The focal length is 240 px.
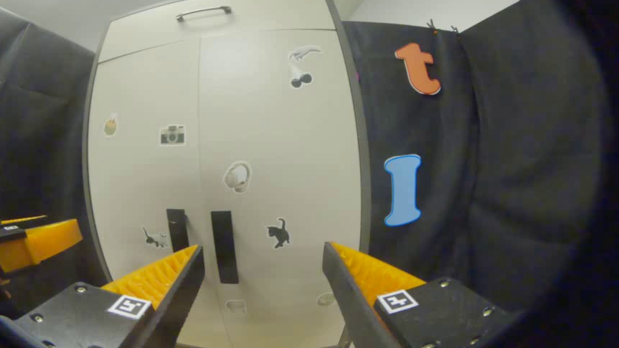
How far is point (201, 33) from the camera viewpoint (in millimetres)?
324

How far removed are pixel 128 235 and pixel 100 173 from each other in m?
0.145

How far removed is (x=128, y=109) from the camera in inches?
11.77

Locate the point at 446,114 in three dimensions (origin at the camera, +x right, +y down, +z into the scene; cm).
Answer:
(60.7, -26.0, 84.5)

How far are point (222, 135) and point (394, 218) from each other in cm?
77.6

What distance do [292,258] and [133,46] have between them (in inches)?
22.07

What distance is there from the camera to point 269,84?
34.4cm

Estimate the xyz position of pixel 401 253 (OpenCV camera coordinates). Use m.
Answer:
(0.412, 0.389, 0.901)

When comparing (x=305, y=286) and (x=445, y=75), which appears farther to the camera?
(x=445, y=75)

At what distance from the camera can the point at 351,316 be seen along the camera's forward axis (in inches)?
3.70

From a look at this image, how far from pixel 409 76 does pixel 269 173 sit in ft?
2.780

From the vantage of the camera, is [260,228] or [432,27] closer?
[260,228]

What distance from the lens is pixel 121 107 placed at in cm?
29.6

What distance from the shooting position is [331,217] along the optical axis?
1.222 ft

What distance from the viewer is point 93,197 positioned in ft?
0.967

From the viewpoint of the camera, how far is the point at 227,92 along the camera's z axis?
0.331 m

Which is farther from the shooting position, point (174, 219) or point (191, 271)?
point (174, 219)

